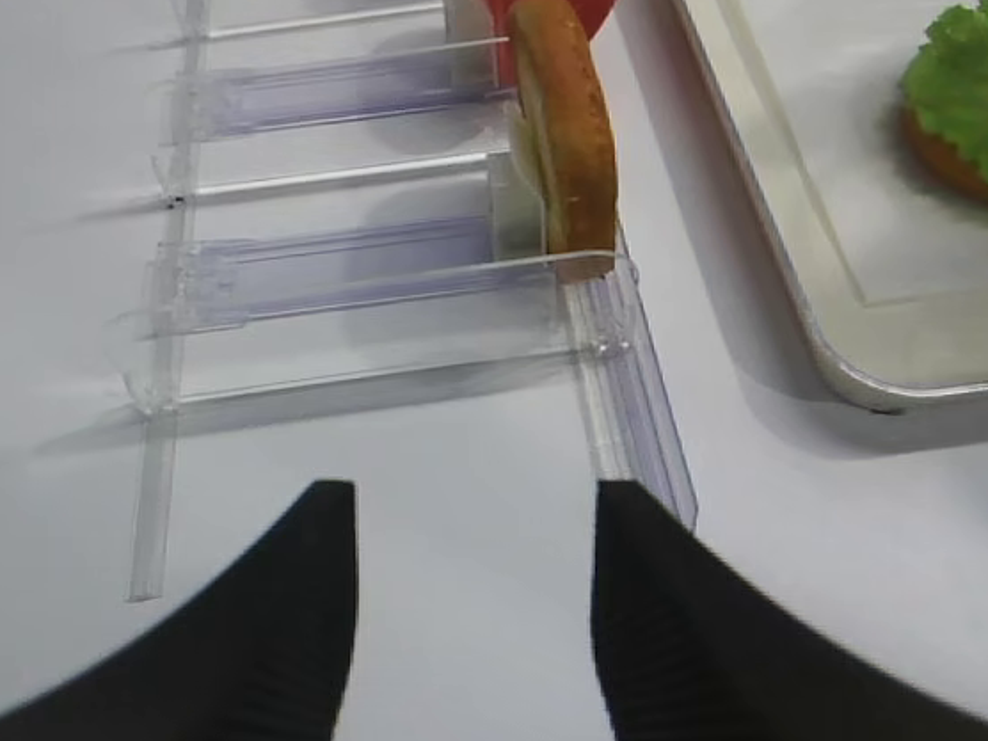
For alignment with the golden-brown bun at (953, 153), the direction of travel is right.
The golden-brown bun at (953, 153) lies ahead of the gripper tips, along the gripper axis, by 8.3in.
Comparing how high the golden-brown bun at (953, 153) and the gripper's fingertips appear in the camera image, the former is higher.
